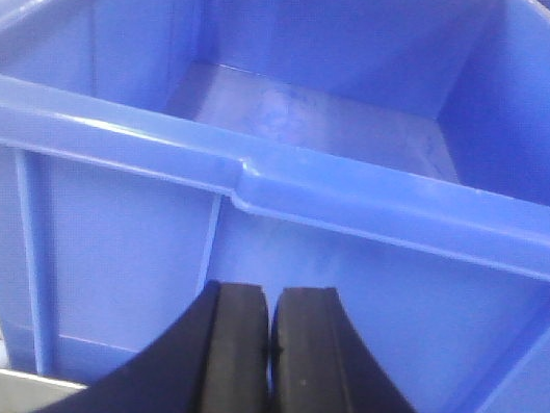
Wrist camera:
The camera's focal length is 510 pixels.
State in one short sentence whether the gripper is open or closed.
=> The gripper looks closed, or very nearly so, with its two fingers side by side.
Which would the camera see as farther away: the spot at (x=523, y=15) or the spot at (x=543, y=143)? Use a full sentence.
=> Between the spot at (x=523, y=15) and the spot at (x=543, y=143), the greater distance from the camera belongs to the spot at (x=523, y=15).
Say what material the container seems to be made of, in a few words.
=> Smooth, hard plastic.
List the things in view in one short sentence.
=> A blue bin is in view, along with the dark fingers of the gripper.
